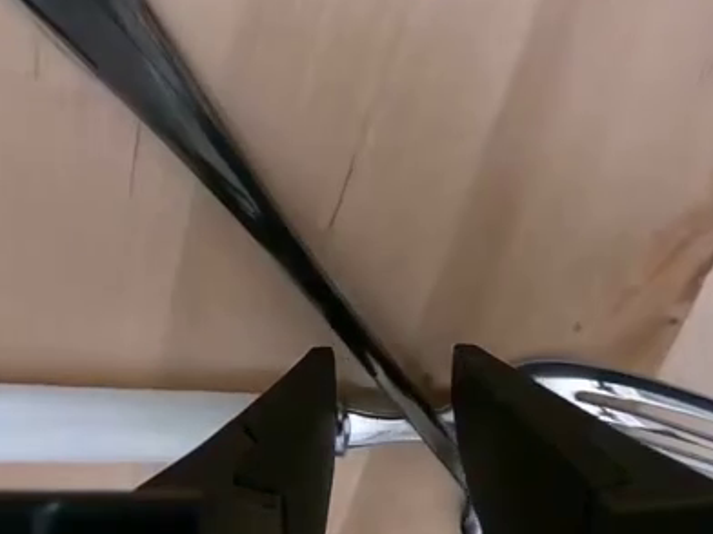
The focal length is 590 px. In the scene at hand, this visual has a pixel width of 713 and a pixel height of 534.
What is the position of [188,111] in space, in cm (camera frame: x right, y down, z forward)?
(-2.7, -2.5, 9.2)

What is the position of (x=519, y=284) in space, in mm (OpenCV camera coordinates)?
(28, 3, 101)

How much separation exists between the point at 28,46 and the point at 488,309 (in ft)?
0.287

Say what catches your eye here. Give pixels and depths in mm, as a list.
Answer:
- dark fork (170, 100): 92 mm
- white-handled fork (79, 422): 110 mm

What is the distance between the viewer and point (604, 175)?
9.5cm

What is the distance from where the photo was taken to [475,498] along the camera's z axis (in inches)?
3.74

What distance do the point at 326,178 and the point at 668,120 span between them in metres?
0.054

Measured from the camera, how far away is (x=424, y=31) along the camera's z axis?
0.089 meters

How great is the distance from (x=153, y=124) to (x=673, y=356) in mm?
97

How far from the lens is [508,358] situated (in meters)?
0.106

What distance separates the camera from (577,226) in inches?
3.85

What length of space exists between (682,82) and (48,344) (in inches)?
4.63

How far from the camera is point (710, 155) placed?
0.093 meters

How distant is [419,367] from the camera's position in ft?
0.350

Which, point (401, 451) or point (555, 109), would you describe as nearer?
point (555, 109)

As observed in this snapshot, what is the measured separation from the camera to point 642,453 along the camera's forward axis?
0.067 meters
